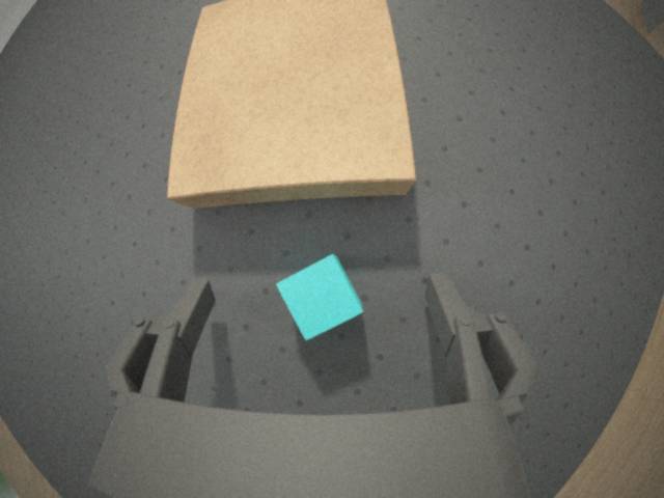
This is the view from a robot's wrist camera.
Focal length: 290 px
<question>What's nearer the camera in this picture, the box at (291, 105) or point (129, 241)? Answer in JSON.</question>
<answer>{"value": "box at (291, 105)"}</answer>
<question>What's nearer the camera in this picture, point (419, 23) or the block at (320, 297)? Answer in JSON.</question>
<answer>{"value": "block at (320, 297)"}</answer>
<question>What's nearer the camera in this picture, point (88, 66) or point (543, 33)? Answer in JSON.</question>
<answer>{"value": "point (543, 33)"}</answer>
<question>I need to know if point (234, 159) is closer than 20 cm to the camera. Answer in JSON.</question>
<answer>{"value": true}</answer>
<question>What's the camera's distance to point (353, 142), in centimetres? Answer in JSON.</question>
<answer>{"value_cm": 11.3}</answer>
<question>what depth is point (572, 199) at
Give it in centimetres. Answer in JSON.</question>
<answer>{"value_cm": 12.8}</answer>
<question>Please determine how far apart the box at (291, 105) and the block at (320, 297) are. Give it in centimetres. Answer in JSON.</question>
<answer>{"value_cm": 8.1}</answer>
